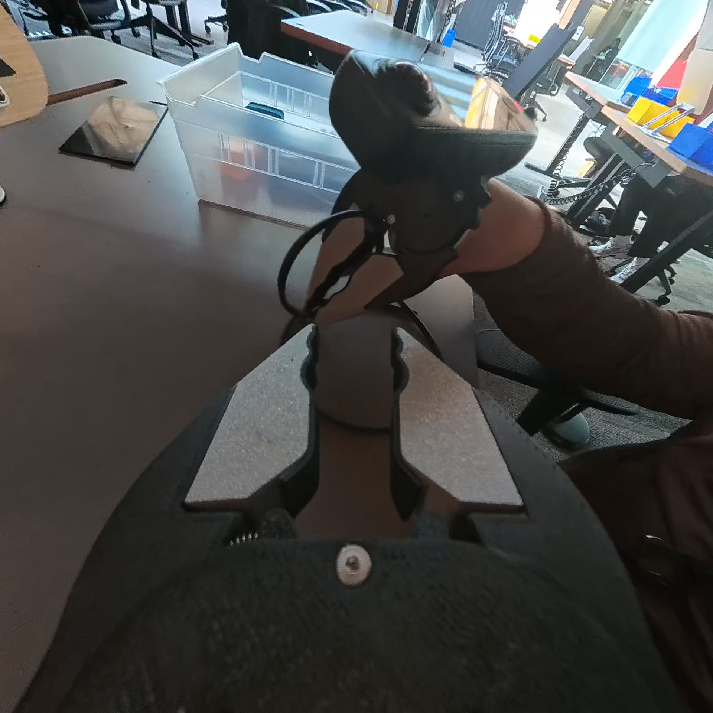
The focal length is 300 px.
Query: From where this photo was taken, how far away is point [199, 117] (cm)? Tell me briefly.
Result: Point [199, 117] appears at a camera distance of 26.9 cm.
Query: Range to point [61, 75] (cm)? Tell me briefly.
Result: The range from the camera to point [61, 75] is 43.9 cm.
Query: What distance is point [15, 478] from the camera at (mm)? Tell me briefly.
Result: The depth of point [15, 478] is 159 mm.
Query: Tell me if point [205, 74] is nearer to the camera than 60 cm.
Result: Yes.
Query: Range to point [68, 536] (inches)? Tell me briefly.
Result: Looking through the camera, point [68, 536] is about 5.9 in away.
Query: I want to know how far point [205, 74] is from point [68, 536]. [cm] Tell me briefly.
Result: Point [205, 74] and point [68, 536] sit about 42.4 cm from each other.
